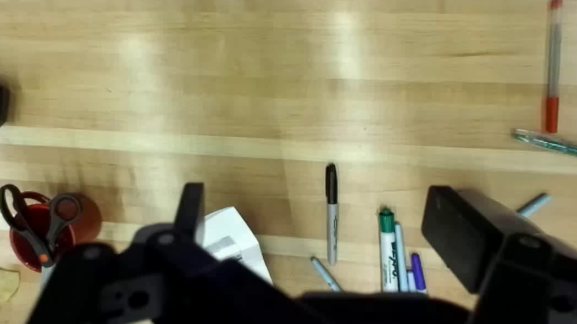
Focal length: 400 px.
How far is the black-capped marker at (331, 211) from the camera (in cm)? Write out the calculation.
Actual size ≈ 13.6 cm
Edges: (330, 163), (334, 264)
Size in the image = √((334 − 330)² + (264 − 163)²) = 101 px
Depth = focal length × actual size / size in the image = 400 × 13.6 / 101 = 53.9 cm
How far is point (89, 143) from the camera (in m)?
0.558
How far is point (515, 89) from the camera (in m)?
0.481
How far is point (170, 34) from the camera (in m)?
0.522
